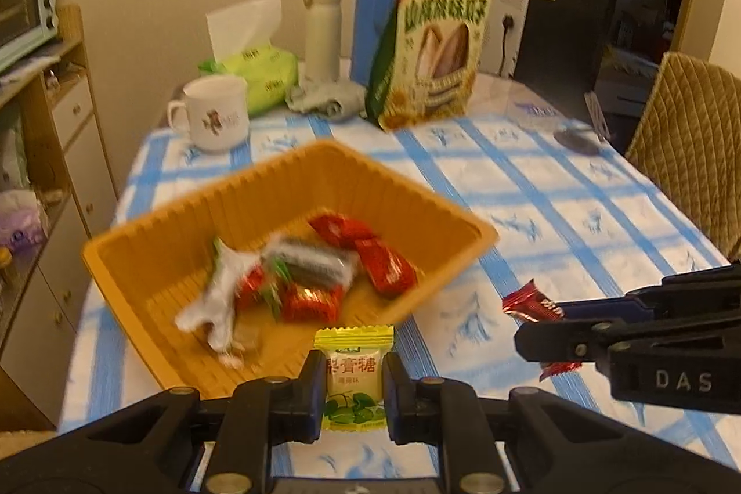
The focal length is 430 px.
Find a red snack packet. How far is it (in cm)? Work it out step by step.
Position in the image: (391, 274)
Edges: (367, 273), (401, 256)
Apparent size = √((401 - 367)² + (273 - 256)²) = 38 px
Real size ≈ 3.2 cm
Depth = focal length × real size / apparent size = 430 × 3.2 / 38 = 36.2 cm
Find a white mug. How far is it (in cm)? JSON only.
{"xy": [214, 104], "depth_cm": 49.1}
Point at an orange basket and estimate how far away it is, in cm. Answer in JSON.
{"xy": [149, 266], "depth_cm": 33.9}
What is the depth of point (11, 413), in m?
0.670
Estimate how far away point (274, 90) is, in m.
0.632
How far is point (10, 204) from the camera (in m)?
0.764
